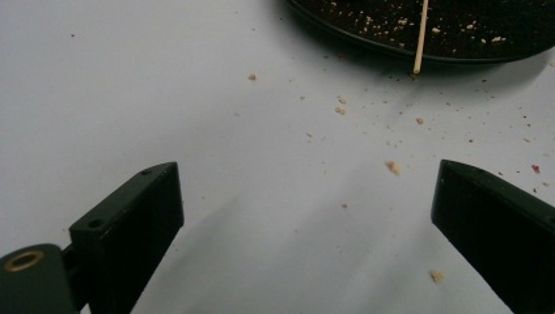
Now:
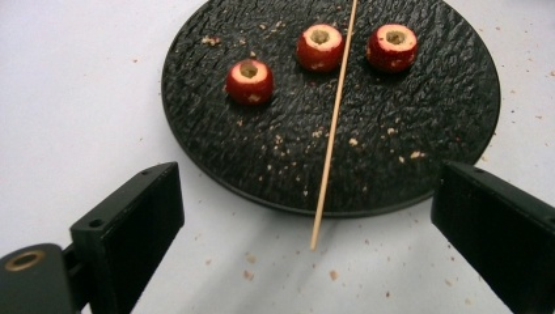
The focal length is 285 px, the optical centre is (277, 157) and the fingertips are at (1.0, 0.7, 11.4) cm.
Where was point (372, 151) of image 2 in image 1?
[455, 35]
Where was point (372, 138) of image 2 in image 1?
[455, 25]
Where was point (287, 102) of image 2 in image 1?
out of view
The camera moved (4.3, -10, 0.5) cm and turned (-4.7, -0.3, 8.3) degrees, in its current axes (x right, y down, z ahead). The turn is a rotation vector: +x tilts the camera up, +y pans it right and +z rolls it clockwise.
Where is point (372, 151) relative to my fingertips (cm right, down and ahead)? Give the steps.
In image 1: (455, 35)
Lens distortion: small
With the camera's turn undone = (455, 35) rotated by (4.7, 0.3, -8.3) degrees = (443, -20)
Parallax in y = -20 − 151 = -171 px
Pixels from centre = -20 − 157 = -177 px
Depth = (focal length × move down − pixels from centre × move ahead) / parallax = (285 × (-10) − (-177) × 0.5) / (-171) = (-2850 − (-88.5)) / (-171) = -2761.5 / (-171) = 16.1 cm
Right of the camera = (x − centre x) × depth / focal length = (372 − 277) × 16.1 / 285 = 5.4 cm
Down from the camera = (y − centre y) × depth / focal length = (151 − 157) × 16.1 / 285 = -0.3 cm
Offset = (right, down, depth) − fingertips = (5.4, -0.3, 16.1) − (1.0, 0.7, 11.4) = (4.4, -1.0, 4.7) cm
Would closing now pinch that exact spot? no
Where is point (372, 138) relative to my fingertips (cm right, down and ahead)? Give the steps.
In image 1: (455, 25)
Lens distortion: small
With the camera's turn undone = (455, 25) rotated by (4.7, 0.3, -8.3) degrees = (442, -31)
Parallax in y = -31 − 138 = -169 px
Pixels from centre = -31 − 157 = -188 px
Depth = (focal length × move down − pixels from centre × move ahead) / parallax = (285 × (-10) − (-188) × 0.5) / (-169) = (-2850 − (-94)) / (-169) = -2756 / (-169) = 16.3 cm
Right of the camera = (x − centre x) × depth / focal length = (372 − 277) × 16.3 / 285 = 5.4 cm
Down from the camera = (y − centre y) × depth / focal length = (138 − 157) × 16.3 / 285 = -1.1 cm
Offset = (right, down, depth) − fingertips = (5.4, -1.1, 16.3) − (1.0, 0.7, 11.4) = (4.4, -1.8, 4.9) cm
Would closing now pinch that exact spot? no
